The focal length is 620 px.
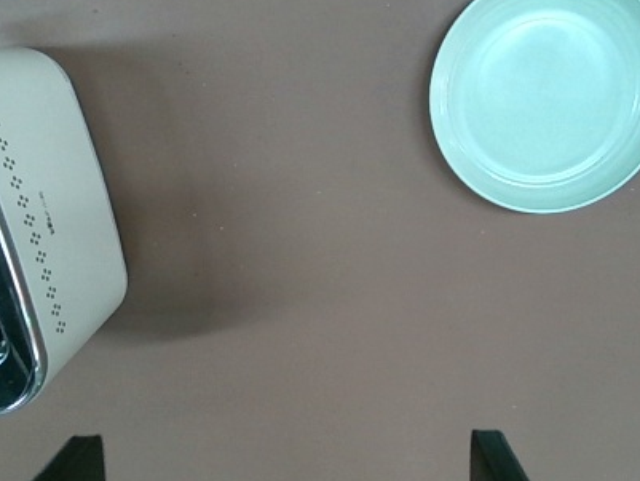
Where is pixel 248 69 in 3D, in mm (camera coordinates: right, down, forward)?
(-61, -146, 524)

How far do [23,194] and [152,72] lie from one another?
0.169m

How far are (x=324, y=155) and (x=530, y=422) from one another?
0.331 m

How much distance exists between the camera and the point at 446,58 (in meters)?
0.499

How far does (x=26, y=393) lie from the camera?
0.422 metres

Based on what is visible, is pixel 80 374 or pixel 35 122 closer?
pixel 35 122

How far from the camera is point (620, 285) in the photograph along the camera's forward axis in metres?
0.563

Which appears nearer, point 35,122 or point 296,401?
point 35,122

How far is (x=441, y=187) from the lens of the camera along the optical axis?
0.545m

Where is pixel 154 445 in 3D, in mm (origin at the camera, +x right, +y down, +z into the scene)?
(-169, 208, 641)

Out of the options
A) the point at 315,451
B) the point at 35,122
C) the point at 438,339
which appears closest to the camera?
the point at 35,122

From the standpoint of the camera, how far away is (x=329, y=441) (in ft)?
2.063

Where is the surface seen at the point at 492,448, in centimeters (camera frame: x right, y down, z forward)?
(3.8, 4.6, 13.8)

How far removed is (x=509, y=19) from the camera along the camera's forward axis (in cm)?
49.2

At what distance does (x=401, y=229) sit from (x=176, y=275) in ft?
0.701

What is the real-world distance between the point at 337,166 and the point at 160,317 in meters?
0.224

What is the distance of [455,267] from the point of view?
1.859ft

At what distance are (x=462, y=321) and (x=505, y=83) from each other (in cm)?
22.1

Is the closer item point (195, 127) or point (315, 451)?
point (195, 127)

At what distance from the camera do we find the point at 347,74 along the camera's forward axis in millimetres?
521

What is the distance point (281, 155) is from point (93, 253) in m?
0.177

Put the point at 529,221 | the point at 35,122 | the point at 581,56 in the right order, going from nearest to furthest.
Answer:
the point at 35,122
the point at 581,56
the point at 529,221

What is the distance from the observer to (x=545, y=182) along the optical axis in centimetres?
53.0
